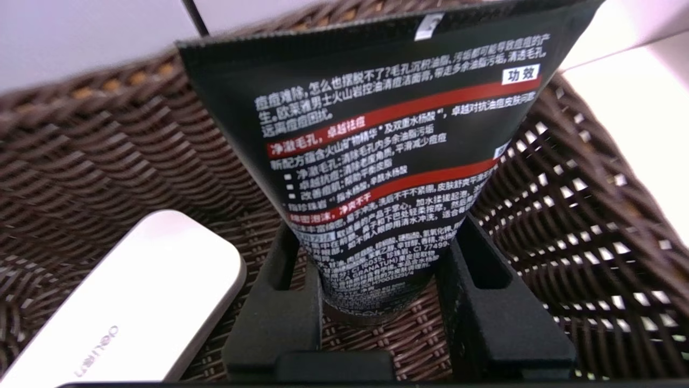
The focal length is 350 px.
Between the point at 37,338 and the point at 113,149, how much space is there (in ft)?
0.274

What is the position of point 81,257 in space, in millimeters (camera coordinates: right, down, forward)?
(-147, 34, 192)

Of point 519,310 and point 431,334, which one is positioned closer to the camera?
point 519,310

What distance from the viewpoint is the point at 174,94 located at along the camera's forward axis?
0.436 feet

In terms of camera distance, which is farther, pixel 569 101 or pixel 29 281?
pixel 29 281

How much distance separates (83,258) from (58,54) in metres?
0.121

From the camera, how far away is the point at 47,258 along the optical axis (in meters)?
0.186

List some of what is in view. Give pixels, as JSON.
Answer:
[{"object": "black tube", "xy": [371, 161]}]

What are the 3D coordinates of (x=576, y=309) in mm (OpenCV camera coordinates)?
(89, 43, 131)

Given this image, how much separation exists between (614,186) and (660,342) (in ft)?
0.158

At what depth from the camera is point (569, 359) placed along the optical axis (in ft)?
0.204

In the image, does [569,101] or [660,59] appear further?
[660,59]

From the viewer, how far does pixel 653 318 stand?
0.105 metres

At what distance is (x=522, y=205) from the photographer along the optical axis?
0.473 feet

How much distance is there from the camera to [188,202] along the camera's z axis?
18.5 centimetres

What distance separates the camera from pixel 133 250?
0.515 feet

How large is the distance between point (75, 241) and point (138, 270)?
0.193 ft

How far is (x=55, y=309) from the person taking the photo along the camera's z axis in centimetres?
18.8
